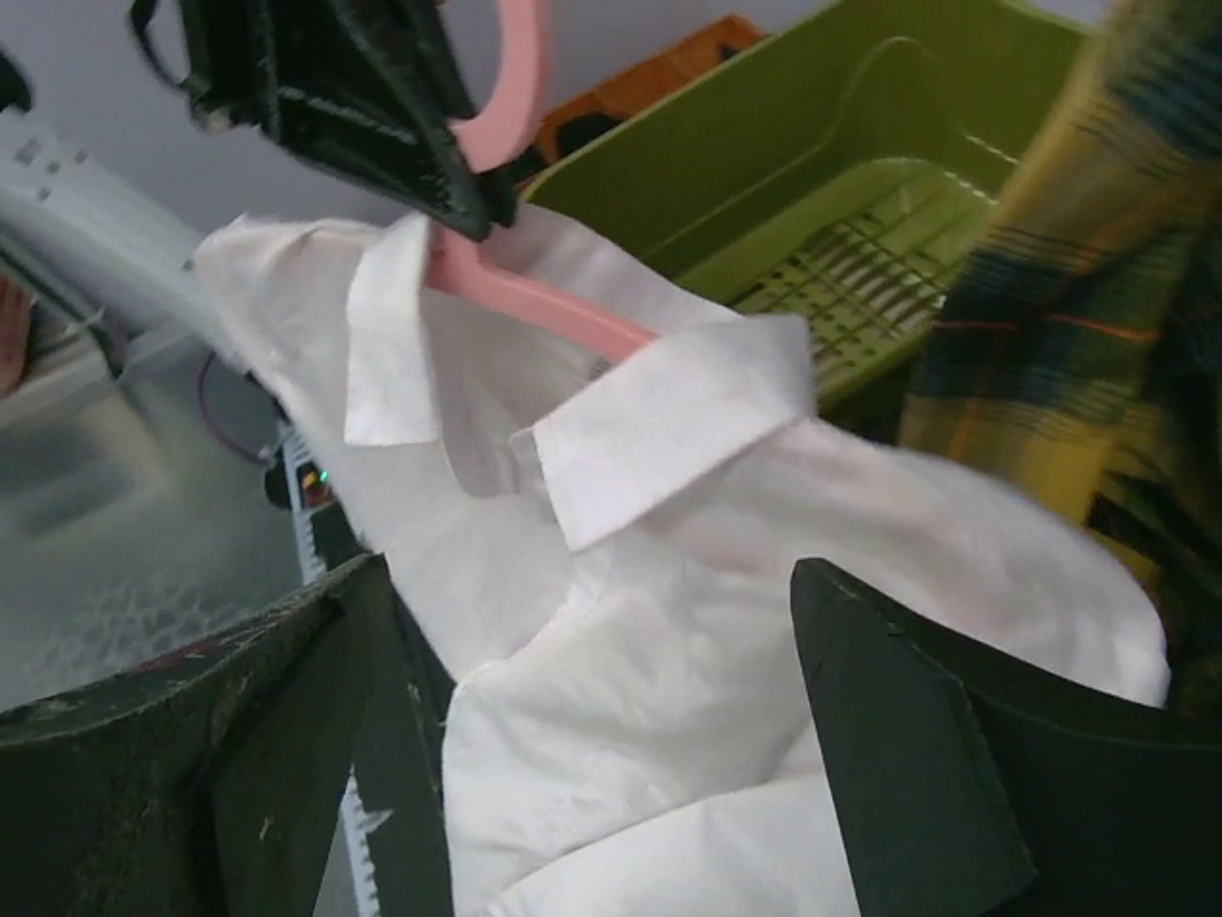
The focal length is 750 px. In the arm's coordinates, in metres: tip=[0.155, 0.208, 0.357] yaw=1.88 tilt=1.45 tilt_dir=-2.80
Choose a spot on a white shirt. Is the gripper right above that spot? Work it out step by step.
White shirt: at (592, 533)
Going straight down, the gripper lands at: (717, 775)
Offset right in the image ≈ -0.022 m
Offset up in the image ≈ 0.051 m
Image right, in the arm's axes = (cos(yaw), sin(yaw)) = (cos(1.88), sin(1.88)) = (-0.304, 0.953)
Image up, in the arm's axes = (-sin(yaw), cos(yaw)) = (-0.953, -0.304)
Move = offset right * image right + offset up * image up = -0.022 * (-0.304, 0.953) + 0.051 * (-0.953, -0.304) = (-0.042, -0.036) m
New position = tip + move = (0.155, 0.208) + (-0.042, -0.036) = (0.113, 0.172) m
Distance to move = sqrt((-0.042)^2 + (-0.036)^2) = 0.055 m
Lined up (within 0.02 m)? 0.055 >= 0.02, so no
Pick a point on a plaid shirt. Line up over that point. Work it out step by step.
Plaid shirt: at (1066, 381)
Going straight down, the gripper lands at: (717, 775)
Offset right in the image ≈ 0.145 m
Offset up in the image ≈ 0.102 m
Image right, in the arm's axes = (cos(yaw), sin(yaw)) = (cos(1.88), sin(1.88)) = (-0.304, 0.953)
Image up, in the arm's axes = (-sin(yaw), cos(yaw)) = (-0.953, -0.304)
Move = offset right * image right + offset up * image up = 0.145 * (-0.304, 0.953) + 0.102 * (-0.953, -0.304) = (-0.141, 0.107) m
New position = tip + move = (0.155, 0.208) + (-0.141, 0.107) = (0.014, 0.315) m
Distance to move = sqrt((-0.141)^2 + 0.107^2) = 0.177 m
Already lined up (within 0.02 m)? 0.177 >= 0.02, so no
